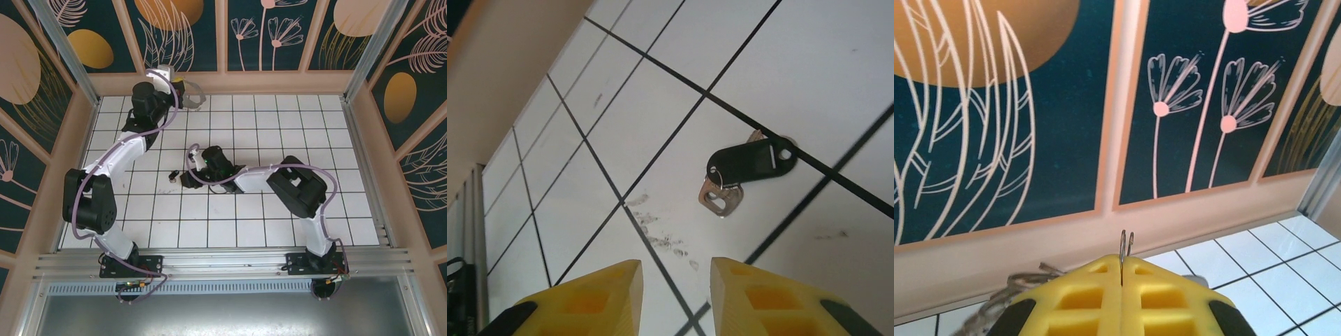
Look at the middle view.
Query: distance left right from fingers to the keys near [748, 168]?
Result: Close to 40 millimetres right.
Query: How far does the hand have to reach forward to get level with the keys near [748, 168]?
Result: 66 millimetres ahead.
